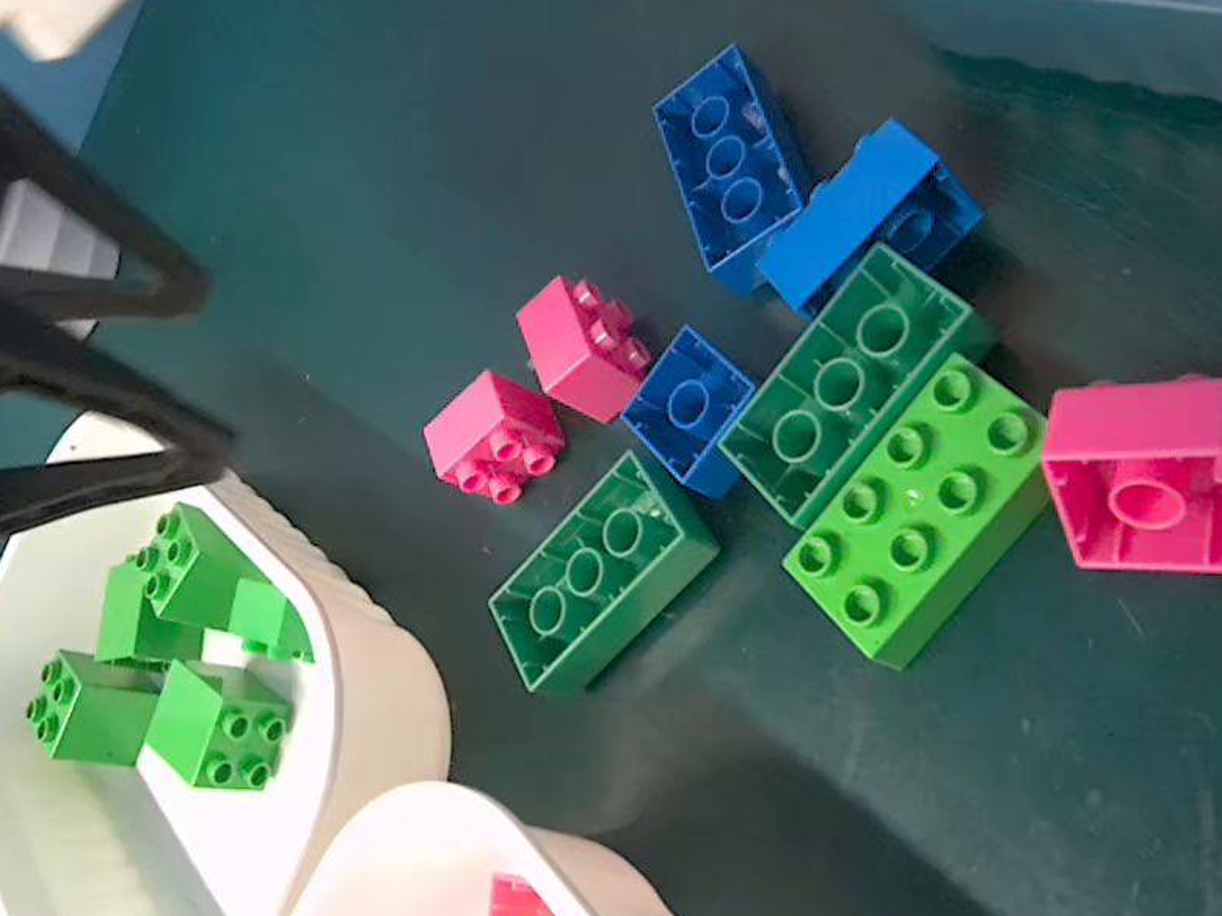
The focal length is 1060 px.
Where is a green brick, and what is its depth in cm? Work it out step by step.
Location: (628, 546)
Edges: (516, 665), (680, 495)
Size in the image = sqrt((680 - 516)**2 + (665 - 495)**2) = 236 px
Actual size ~ 6.9 cm
Distance from the camera = focal length * actual size / size in the image = 1060 * 6.9 / 236 = 31.0 cm
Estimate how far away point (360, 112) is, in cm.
48.9
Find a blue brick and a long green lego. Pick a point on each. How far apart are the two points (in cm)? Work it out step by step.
Blue brick: pixel (742, 181), depth ~ 29.9 cm
Long green lego: pixel (941, 501), depth ~ 23.7 cm
Gap in the image plane ~ 8.5 cm
Depth gap = 29.9 - 23.7 = 6.2 cm
Total distance = sqrt(gap in the image plane**2 + depth gap**2) = sqrt(8.5**2 + 6.2**2) = 10.5 cm
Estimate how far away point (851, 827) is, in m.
0.250
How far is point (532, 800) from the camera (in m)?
0.313
